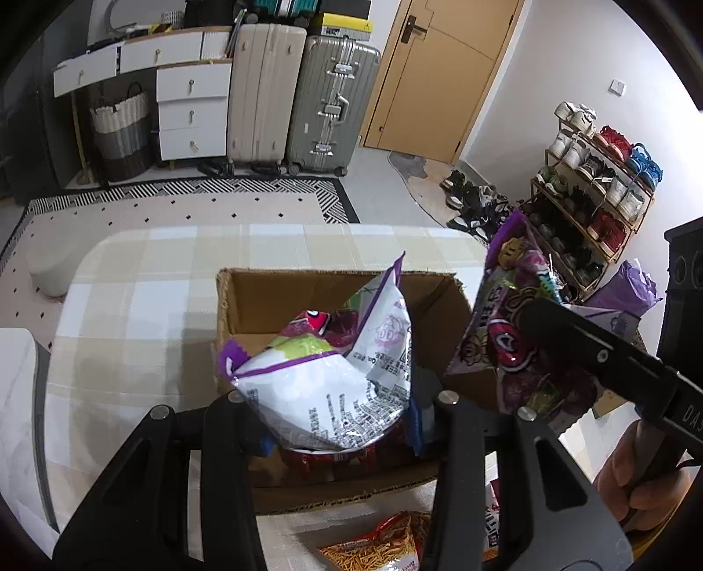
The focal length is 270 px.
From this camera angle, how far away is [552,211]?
4.963ft

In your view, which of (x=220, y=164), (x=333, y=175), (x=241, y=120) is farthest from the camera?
(x=333, y=175)

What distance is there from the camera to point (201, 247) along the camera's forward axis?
37.6 centimetres

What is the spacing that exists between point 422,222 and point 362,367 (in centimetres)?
156.1

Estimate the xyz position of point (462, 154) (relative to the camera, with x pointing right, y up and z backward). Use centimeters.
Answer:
(132.2, 135.1, -259.7)

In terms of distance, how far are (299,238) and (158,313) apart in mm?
253

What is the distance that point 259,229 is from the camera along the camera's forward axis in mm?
434

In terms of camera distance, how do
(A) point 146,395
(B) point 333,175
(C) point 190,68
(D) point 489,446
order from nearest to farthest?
(D) point 489,446 < (A) point 146,395 < (C) point 190,68 < (B) point 333,175

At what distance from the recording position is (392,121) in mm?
2135

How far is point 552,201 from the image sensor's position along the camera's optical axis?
1411 millimetres

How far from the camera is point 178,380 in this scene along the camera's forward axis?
247 mm

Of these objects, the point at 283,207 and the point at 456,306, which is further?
the point at 283,207

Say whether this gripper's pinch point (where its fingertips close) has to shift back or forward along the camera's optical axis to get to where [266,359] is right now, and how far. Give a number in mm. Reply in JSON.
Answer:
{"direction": "back", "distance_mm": 48}

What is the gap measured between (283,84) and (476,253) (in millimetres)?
1181

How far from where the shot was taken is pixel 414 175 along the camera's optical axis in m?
2.022

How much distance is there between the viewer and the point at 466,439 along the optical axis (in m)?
0.058

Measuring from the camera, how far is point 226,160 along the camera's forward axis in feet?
4.450

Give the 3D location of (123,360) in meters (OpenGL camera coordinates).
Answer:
(-0.266, -0.103, -0.234)

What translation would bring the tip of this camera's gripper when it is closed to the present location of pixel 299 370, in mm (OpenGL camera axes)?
(-14, 5, 50)

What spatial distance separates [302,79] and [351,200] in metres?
0.730

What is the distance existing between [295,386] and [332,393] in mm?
12

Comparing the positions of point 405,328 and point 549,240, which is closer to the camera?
point 405,328

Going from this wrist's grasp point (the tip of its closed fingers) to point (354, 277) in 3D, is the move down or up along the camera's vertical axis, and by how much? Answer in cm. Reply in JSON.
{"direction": "up", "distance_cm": 3.3}

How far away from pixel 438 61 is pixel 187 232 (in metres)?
2.507

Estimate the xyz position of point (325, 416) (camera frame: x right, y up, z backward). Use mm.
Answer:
(-6, -44, -77)

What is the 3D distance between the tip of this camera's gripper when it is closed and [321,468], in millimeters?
172

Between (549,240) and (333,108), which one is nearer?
(333,108)
